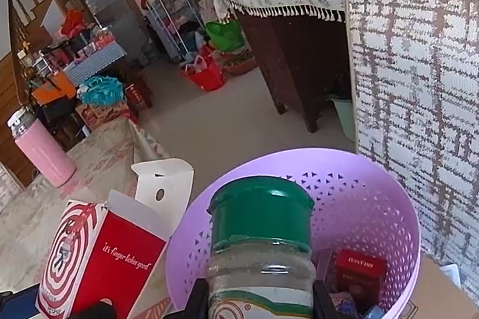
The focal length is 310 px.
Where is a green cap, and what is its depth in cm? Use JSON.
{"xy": [261, 216], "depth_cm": 10.6}
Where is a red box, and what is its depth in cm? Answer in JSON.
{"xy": [360, 270], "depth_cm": 31.9}
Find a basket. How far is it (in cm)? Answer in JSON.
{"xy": [365, 191], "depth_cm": 29.8}
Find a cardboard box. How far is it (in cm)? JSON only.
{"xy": [441, 313], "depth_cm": 37.5}
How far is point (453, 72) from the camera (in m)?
0.30
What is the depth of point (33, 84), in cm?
210.4
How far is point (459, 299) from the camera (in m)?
0.38
